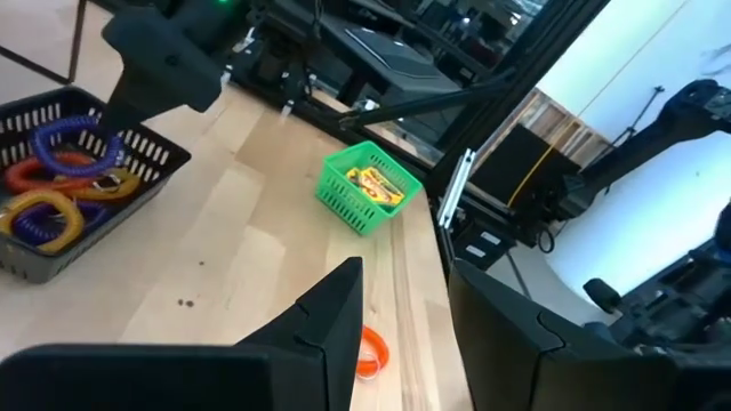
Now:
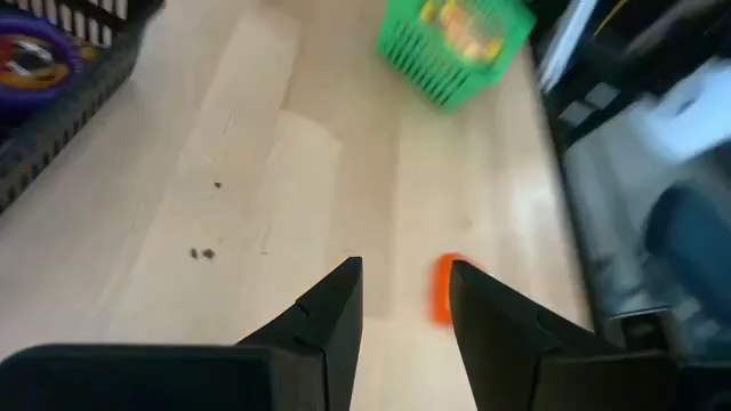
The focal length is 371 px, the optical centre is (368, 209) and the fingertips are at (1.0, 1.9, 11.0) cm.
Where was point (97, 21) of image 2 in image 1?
[146, 164]
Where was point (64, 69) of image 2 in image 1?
[123, 188]
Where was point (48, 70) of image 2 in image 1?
[114, 188]
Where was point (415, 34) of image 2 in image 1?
[340, 185]
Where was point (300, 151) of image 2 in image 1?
[258, 250]
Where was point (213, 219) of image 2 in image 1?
[195, 283]
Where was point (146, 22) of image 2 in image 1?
[178, 167]
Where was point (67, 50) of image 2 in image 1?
[126, 178]
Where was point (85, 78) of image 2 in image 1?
[138, 194]
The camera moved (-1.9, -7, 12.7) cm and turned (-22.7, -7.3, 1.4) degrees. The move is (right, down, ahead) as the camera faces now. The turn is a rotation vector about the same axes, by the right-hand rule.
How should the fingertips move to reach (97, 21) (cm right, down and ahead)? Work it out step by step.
Match in image 1: (146, 164)
Lens distortion: small
Corrected for the turn = (146, 164) rotated by (22.7, 7.3, -1.4) degrees = (179, 13)
Parallax in x = 179 - 97 = 82 px
Pixels from centre = 179 - 368 = -189 px
Depth = (focal length · move right - pixels from centre · move ahead) / parallax = (371 · (-1.9) - (-189) · 12.7) / 82 = (-704.9 - (-2400.3)) / 82 = 1695.4 / 82 = 20.7 cm
Right of the camera ≈ -15.4 cm
Down from the camera ≈ -10.7 cm
Offset = (right, down, depth) - fingertips = (-15.4, -10.7, 20.7) - (1.0, 1.9, 11.0) = (-16.4, -12.6, 9.7) cm
Between the fingers? no
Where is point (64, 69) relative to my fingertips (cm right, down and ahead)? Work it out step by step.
Match in image 1: (123, 188)
Lens distortion: small
Corrected for the turn = (123, 188) rotated by (22.7, 7.3, -1.4) degrees = (164, 42)
Parallax in x = 164 - 64 = 100 px
Pixels from centre = 164 - 368 = -204 px
Depth = (focal length · move right - pixels from centre · move ahead) / parallax = (371 · (-1.9) - (-204) · 12.7) / 100 = (-704.9 - (-2590.8)) / 100 = 1885.9 / 100 = 18.9 cm
Right of the camera ≈ -15.8 cm
Down from the camera ≈ -7.2 cm
Offset = (right, down, depth) - fingertips = (-15.8, -7.2, 18.9) - (1.0, 1.9, 11.0) = (-16.8, -9.1, 7.9) cm
Between the fingers? no
